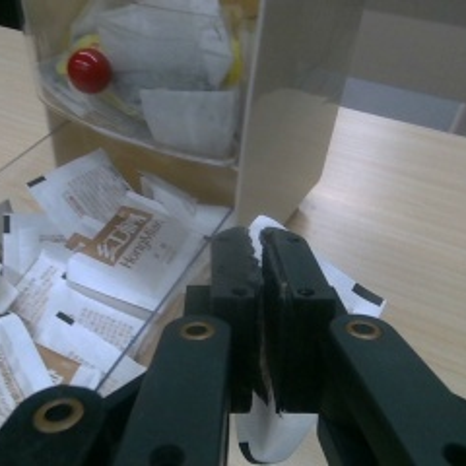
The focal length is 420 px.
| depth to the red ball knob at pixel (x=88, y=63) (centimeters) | 16 |
